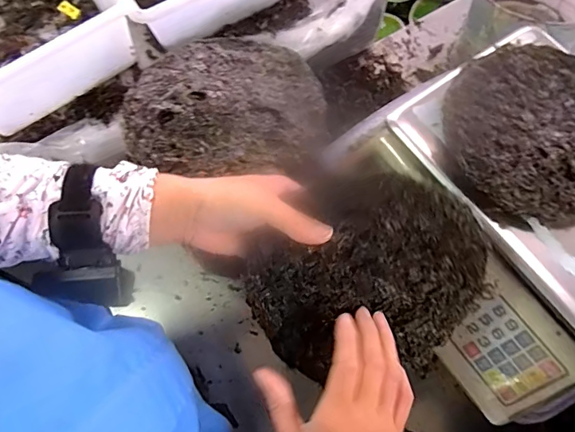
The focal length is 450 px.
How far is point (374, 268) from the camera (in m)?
0.361
